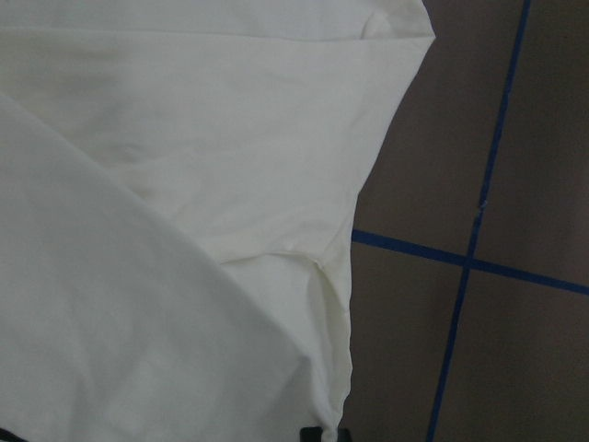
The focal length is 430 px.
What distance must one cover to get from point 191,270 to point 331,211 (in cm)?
13.1

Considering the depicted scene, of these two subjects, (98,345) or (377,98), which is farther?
(377,98)

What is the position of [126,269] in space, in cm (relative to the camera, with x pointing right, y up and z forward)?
(-8.4, -2.3, 21.3)

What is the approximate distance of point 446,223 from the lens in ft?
1.290

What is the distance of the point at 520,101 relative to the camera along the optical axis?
1.429 ft

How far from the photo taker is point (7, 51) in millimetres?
219

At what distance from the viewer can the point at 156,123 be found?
0.257m

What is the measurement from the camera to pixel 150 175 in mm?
256

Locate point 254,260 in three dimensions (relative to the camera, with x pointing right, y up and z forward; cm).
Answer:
(-2.8, -2.5, 29.2)

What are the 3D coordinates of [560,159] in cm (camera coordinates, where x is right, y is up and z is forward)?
(29.7, 7.2, 47.8)

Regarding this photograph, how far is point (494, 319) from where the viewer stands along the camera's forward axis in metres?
0.440

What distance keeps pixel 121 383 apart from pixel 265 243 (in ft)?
0.405

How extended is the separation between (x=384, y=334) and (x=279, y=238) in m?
0.138

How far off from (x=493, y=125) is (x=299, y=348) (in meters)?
0.334

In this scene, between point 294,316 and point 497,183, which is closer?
point 294,316

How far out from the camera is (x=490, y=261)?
1.409ft

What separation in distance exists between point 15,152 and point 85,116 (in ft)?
0.145

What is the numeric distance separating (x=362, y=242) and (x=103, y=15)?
234mm

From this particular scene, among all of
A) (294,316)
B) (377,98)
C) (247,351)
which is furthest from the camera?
(377,98)

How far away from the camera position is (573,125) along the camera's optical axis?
48.8 centimetres

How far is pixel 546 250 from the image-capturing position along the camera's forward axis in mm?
478

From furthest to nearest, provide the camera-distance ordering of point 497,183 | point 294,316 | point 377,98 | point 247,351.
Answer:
point 497,183, point 377,98, point 294,316, point 247,351

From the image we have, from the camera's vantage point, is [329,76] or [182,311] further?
[329,76]
